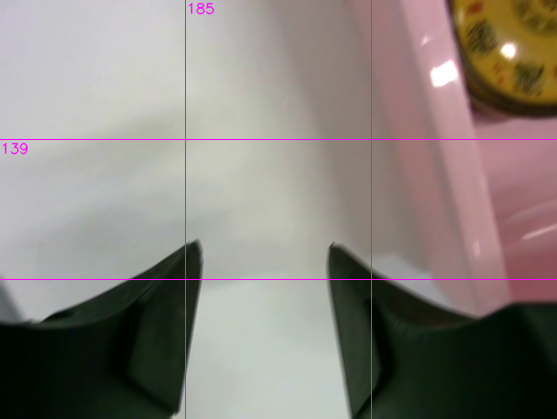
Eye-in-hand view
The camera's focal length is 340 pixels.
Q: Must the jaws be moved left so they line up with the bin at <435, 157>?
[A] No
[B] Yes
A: [A] No
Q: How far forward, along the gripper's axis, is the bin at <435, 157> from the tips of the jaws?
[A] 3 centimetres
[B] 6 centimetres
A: [A] 3 centimetres
